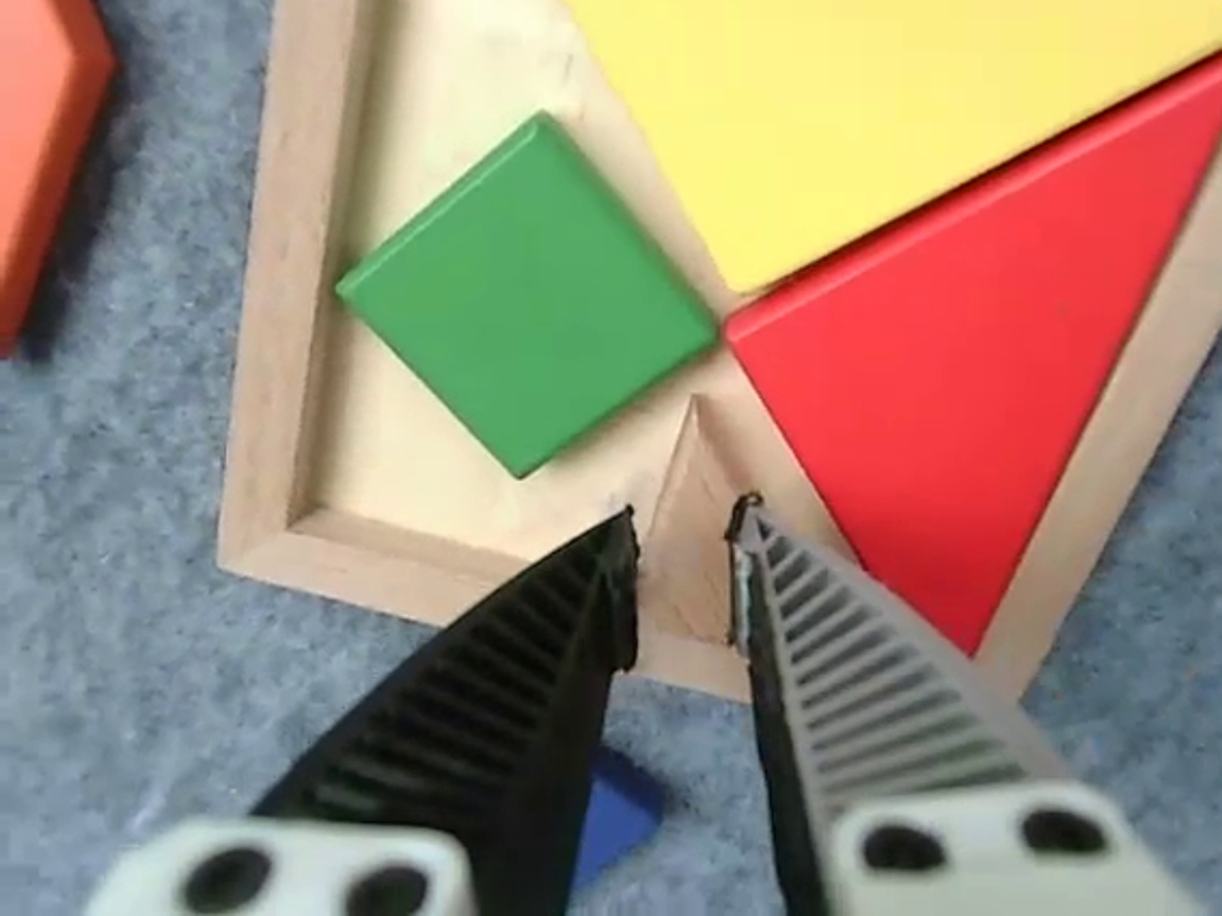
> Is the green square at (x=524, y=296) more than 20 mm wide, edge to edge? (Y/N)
Y
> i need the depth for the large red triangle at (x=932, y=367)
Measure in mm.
Close to 127 mm.
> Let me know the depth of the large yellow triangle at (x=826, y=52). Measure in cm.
The large yellow triangle at (x=826, y=52) sits about 11 cm away.
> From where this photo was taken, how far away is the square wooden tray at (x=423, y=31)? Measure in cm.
Roughly 12 cm.
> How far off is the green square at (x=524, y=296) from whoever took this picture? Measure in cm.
Roughly 12 cm from the viewpoint.
